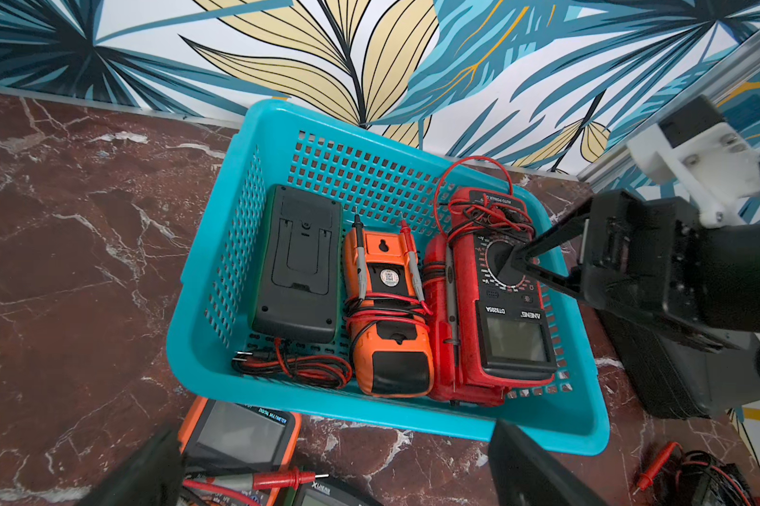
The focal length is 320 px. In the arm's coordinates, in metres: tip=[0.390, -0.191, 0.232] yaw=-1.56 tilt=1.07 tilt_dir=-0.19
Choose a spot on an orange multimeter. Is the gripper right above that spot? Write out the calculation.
Orange multimeter: at (241, 434)
Where the gripper would land: (253, 459)
Error right in the picture ≈ -0.012 m
Error up in the picture ≈ 0.015 m
Picture right, in the arm's axes = (cos(yaw), sin(yaw)) = (cos(-1.56), sin(-1.56)) = (0.011, -1.000)
Picture up, in the arm's axes = (-sin(yaw), cos(yaw)) = (1.000, 0.011)
Move = error right × picture right + error up × picture up = -0.012 × (0.011, -1.000) + 0.015 × (1.000, 0.011) = (0.015, 0.012) m
Goal = tip + move = (0.390, -0.191) + (0.015, 0.012) = (0.405, -0.179) m
Distance to move = √(0.015² + 0.012²) = 0.019 m
Lined up (within 0.02 m)? 0.019 < 0.02, so yes
